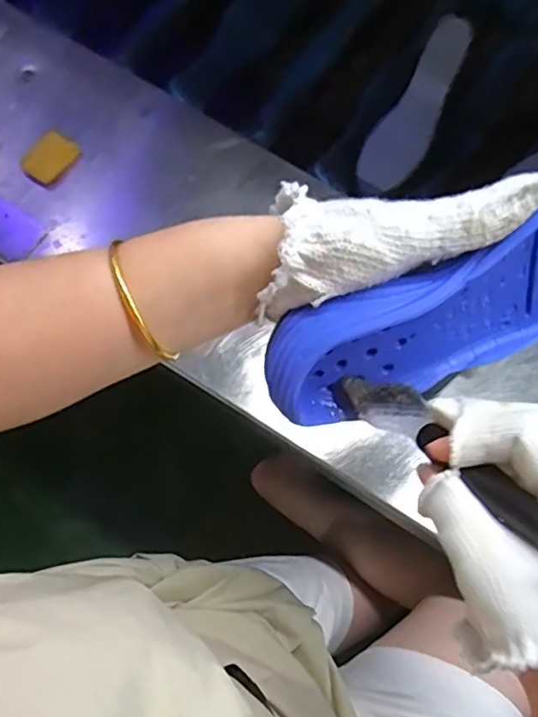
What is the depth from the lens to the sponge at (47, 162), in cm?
58.7
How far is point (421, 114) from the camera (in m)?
0.612
